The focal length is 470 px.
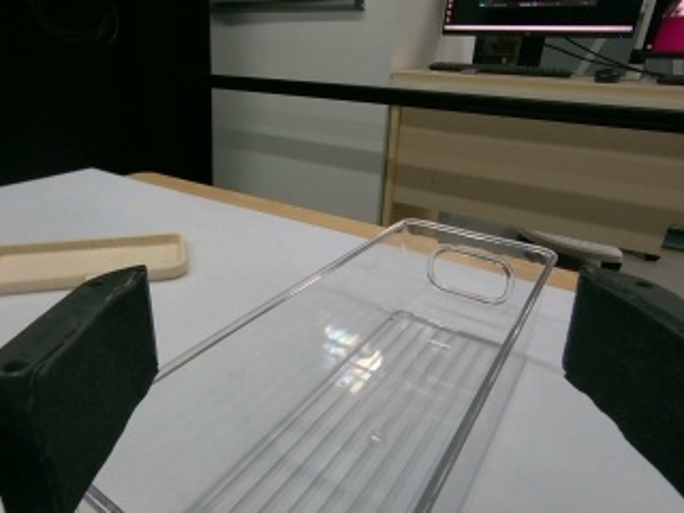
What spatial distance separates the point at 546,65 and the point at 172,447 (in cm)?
187.9

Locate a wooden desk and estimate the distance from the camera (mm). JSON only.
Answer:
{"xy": [569, 150], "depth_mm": 1294}

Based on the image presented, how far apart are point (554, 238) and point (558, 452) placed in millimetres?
1856

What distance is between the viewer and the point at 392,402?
256 mm

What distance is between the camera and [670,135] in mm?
1171

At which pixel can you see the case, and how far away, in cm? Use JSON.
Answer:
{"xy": [73, 263], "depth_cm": 39.2}

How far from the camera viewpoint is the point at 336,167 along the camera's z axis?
166.1 cm

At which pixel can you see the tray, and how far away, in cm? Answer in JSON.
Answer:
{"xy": [377, 375], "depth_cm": 27.7}

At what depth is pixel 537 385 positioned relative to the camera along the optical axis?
0.279m

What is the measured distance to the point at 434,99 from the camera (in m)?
1.114

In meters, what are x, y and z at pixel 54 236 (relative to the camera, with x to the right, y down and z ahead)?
(-0.286, -0.020, 0.443)

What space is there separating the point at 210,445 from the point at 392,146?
1.430m

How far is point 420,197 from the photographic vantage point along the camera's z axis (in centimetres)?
157.2

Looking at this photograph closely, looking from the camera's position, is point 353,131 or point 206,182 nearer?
point 353,131

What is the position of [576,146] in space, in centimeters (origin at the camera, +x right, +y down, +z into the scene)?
(63.0, -29.7, 128.2)

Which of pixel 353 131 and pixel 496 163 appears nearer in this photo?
pixel 496 163

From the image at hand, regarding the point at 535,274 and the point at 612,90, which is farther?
the point at 612,90

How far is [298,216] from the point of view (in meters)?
0.599

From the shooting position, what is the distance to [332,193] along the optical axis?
67.35 inches

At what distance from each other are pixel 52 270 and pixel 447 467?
0.373m
